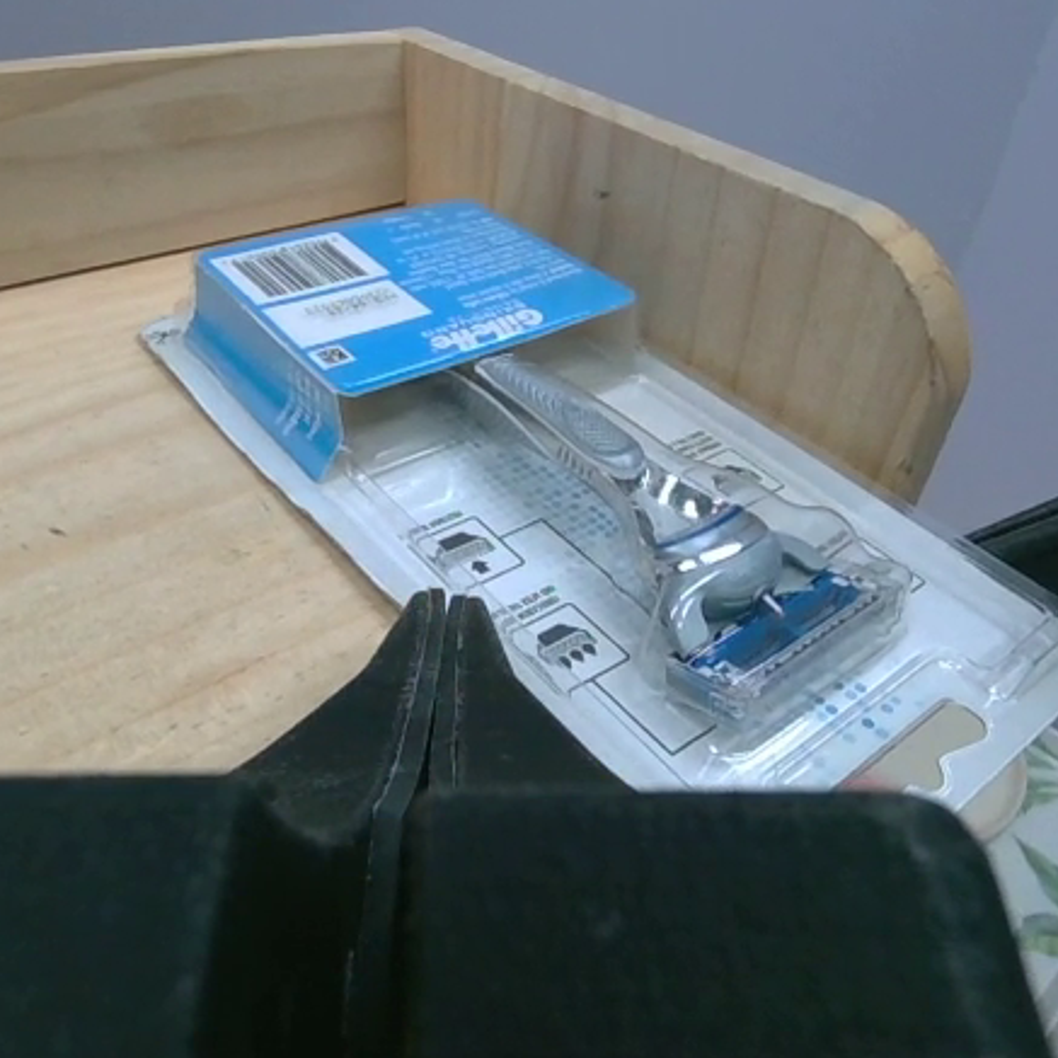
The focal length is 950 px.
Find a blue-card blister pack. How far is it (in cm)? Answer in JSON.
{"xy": [734, 621], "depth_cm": 16.3}
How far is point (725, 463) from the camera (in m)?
0.206
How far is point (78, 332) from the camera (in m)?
0.230
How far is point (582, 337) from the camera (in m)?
0.229
